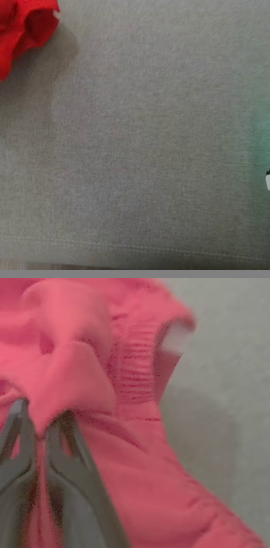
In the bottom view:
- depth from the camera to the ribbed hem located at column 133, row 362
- ~16.0 cm
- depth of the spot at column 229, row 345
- ~28.4 cm
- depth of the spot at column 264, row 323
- ~29.7 cm
